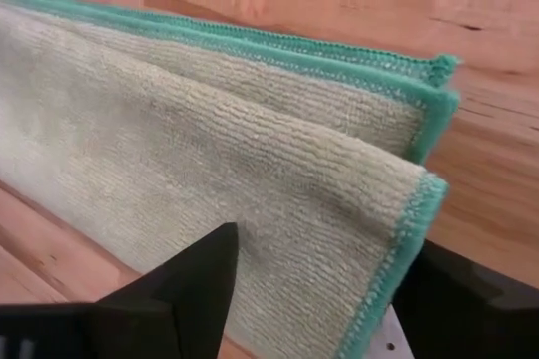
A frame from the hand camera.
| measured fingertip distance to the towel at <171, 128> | 62 millimeters. |
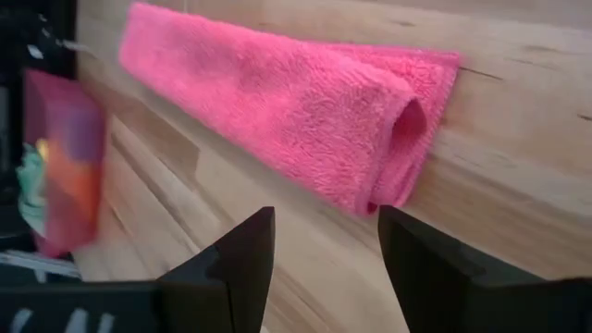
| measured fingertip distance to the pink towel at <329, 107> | 64 millimeters. |
